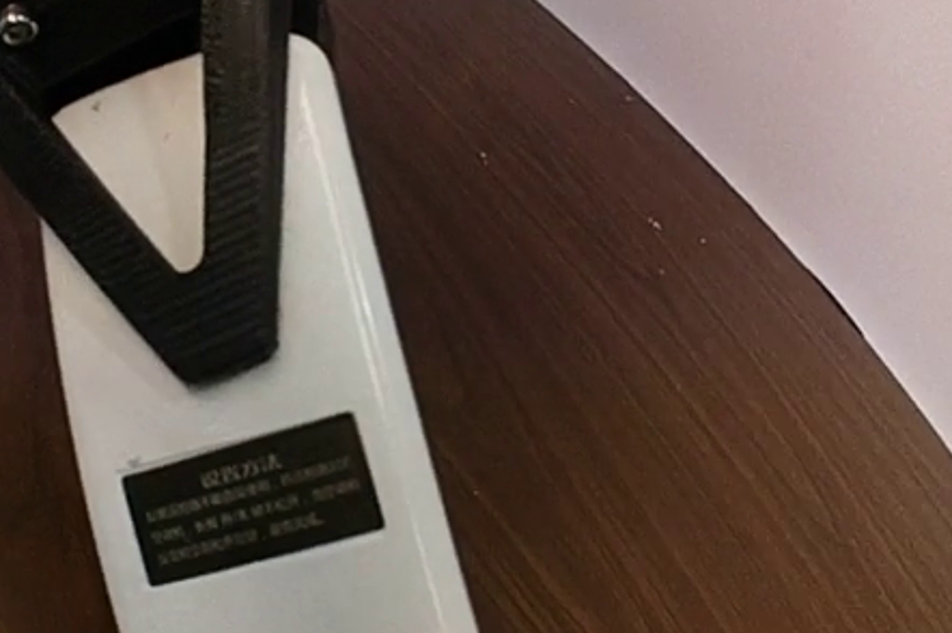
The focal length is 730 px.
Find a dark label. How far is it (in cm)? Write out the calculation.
Position in the image: (283, 494)
Edge pixels: (237, 444), (268, 558)
Span in pixels = sqrt((268 - 237)**2 + (558 - 444)**2) = 118 px
Physical span ~ 1.7 cm
Depth = focal length * physical span / span in pixels = 730 * 1.7 / 118 = 10.5 cm
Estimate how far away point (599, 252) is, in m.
0.462
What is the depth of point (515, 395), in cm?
35.0
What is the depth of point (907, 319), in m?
0.580
